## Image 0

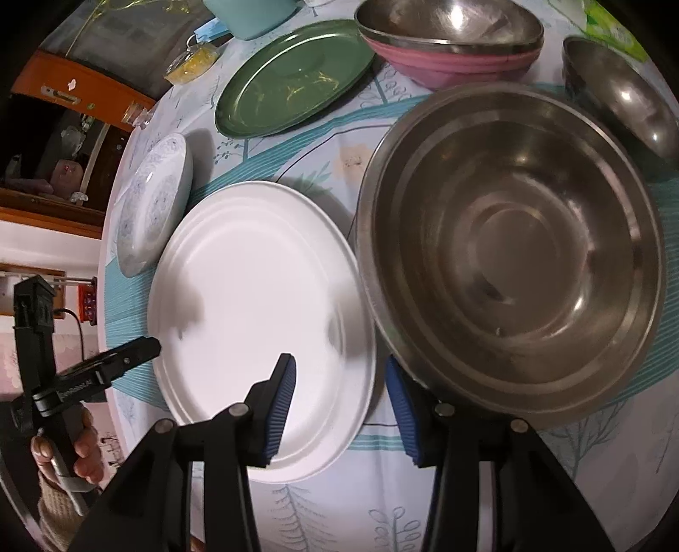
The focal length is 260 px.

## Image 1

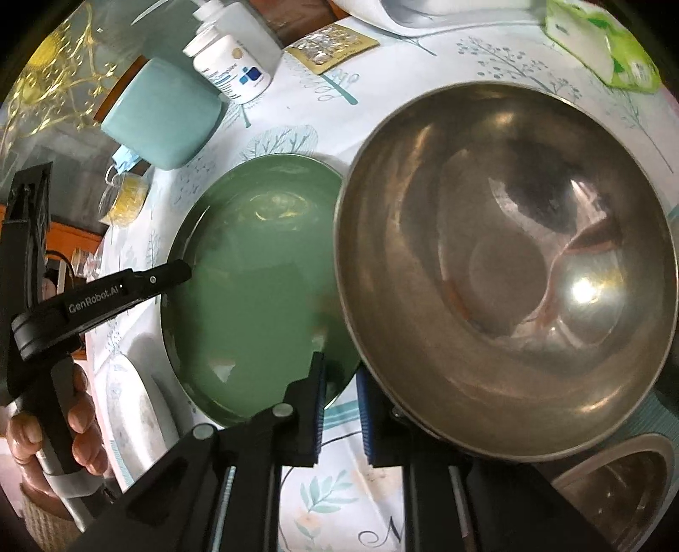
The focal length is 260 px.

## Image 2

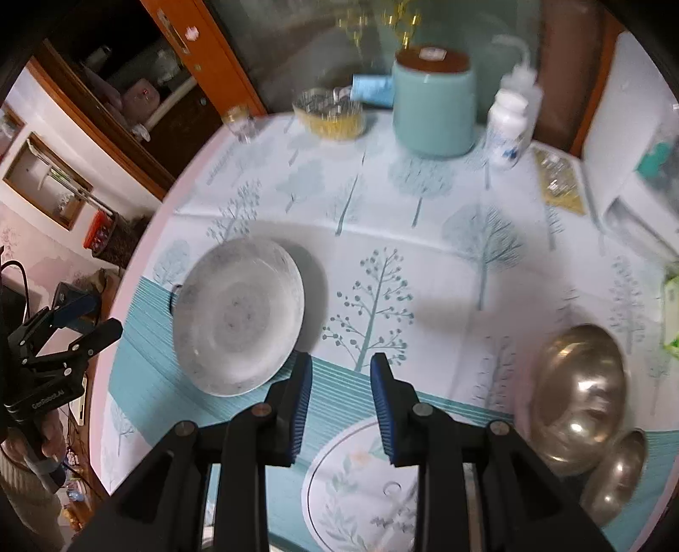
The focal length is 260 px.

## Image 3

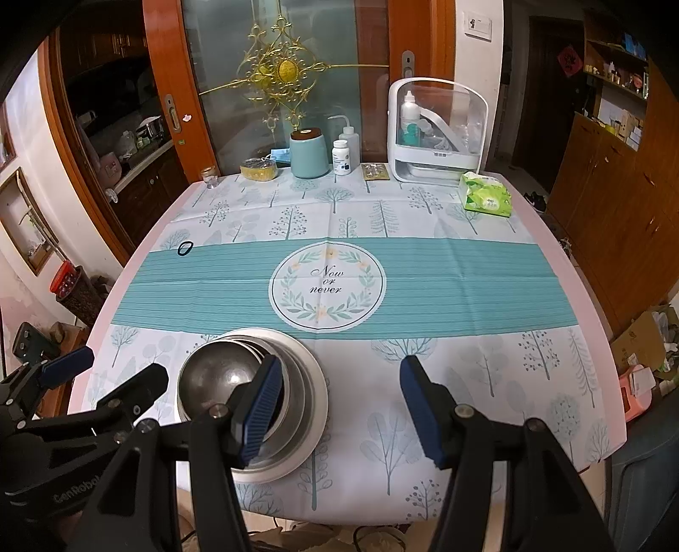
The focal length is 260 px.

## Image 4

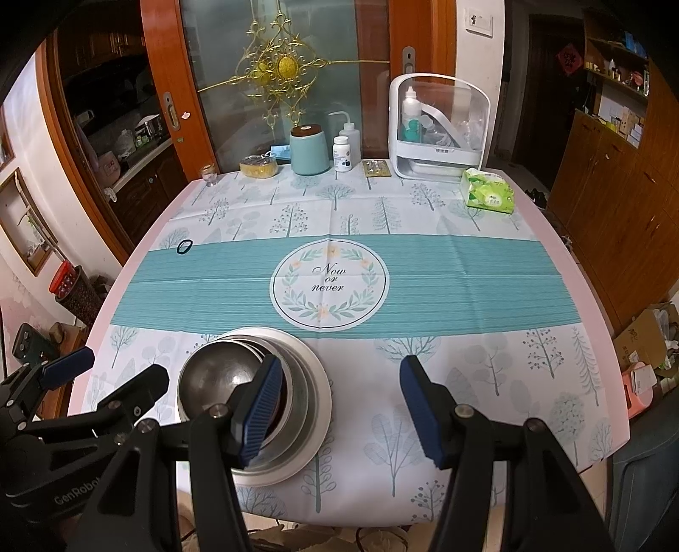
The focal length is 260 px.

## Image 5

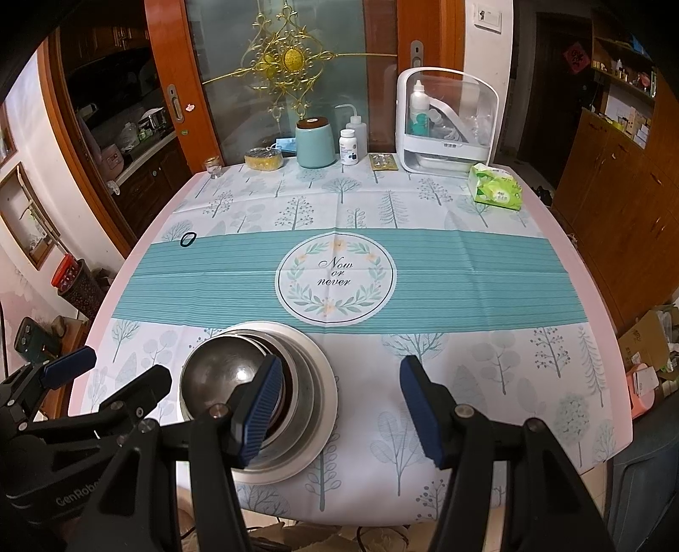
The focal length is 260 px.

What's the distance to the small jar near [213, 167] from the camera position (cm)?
69.0cm

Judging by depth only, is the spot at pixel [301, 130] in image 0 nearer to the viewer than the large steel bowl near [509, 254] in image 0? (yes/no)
no

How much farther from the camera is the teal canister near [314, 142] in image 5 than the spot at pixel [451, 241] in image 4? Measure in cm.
12.7cm

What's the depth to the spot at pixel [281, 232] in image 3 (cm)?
54.0cm

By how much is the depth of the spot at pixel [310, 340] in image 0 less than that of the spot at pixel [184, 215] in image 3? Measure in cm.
48.5cm

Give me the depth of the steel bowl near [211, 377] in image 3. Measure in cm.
25.5cm

